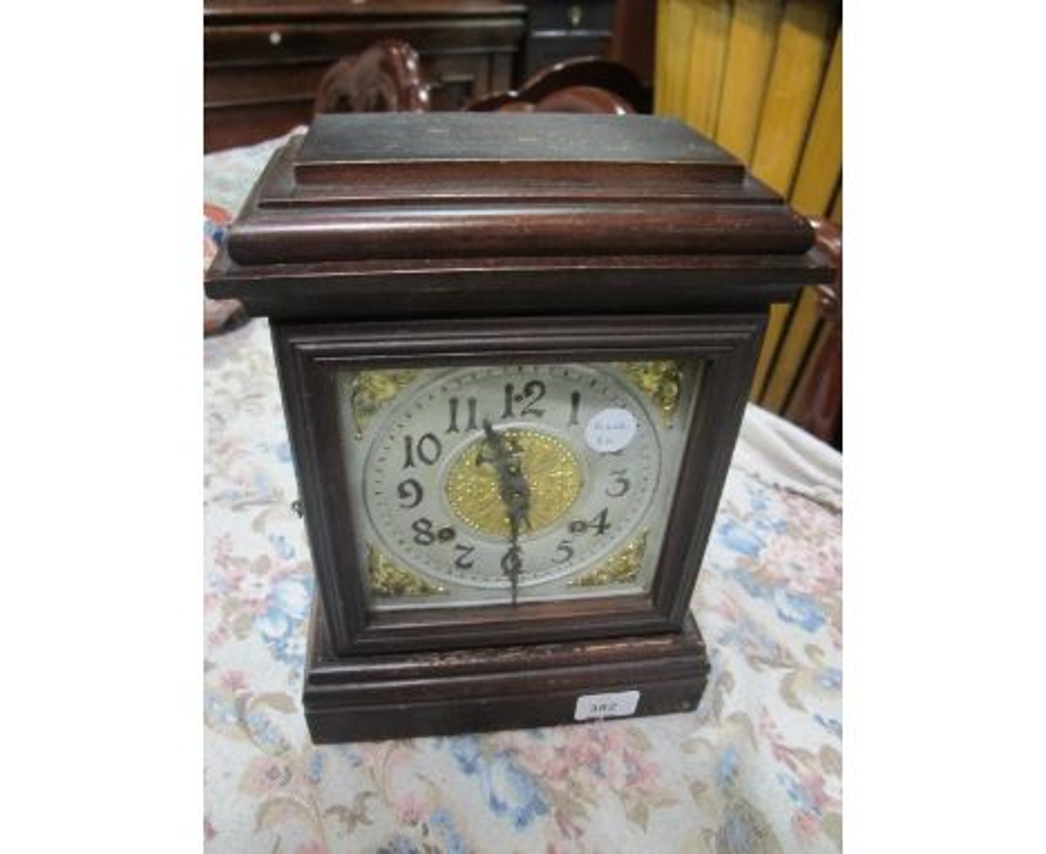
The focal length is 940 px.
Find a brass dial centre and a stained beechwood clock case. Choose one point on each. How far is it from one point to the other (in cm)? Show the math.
Brass dial centre: pixel (535, 470), depth ≈ 45.6 cm
Stained beechwood clock case: pixel (510, 401), depth ≈ 42.9 cm
Gap across the image ≈ 3.5 cm
Depth gap = 45.6 - 42.9 = 2.7 cm
Distance = sqrt(gap across the image^2 + depth gap^2) = sqrt(3.5^2 + 2.7^2) = 4.4 cm
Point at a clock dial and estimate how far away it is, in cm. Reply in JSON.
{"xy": [510, 479], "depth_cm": 45.4}
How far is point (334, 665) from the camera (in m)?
0.490
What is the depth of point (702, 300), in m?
0.396
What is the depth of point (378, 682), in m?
0.494
